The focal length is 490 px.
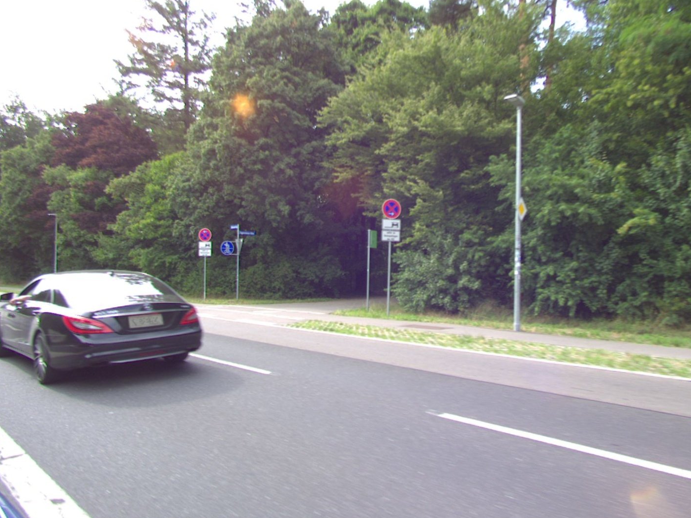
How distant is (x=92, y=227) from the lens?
35.0 metres

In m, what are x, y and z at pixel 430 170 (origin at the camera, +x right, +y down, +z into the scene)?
(2.93, -2.96, 16.67)

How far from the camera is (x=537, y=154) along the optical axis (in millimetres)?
14413

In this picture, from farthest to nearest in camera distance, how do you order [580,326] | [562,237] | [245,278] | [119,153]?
[119,153]
[245,278]
[562,237]
[580,326]

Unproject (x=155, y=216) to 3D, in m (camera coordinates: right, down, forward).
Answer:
(-11.06, -2.41, 29.81)

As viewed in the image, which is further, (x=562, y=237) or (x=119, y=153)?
(x=119, y=153)

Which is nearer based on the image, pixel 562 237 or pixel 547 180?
pixel 547 180

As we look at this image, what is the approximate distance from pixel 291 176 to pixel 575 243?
14.1 metres

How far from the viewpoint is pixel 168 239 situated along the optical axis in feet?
96.2

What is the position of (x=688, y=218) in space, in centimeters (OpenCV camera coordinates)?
(822, -93, 1113)

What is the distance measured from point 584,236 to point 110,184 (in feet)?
89.6

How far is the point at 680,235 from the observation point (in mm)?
11236

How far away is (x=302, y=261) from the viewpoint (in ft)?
87.9

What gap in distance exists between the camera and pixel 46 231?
124 ft

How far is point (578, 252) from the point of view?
12.7 meters

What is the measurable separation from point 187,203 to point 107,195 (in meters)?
8.95

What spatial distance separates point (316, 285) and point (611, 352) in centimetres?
1905

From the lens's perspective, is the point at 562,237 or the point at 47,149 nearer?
the point at 562,237

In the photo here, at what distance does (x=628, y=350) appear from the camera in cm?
856

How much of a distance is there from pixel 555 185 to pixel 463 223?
3634mm

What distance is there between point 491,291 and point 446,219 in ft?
9.62

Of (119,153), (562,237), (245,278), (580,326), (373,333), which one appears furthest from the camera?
(119,153)

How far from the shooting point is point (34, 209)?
39985 millimetres
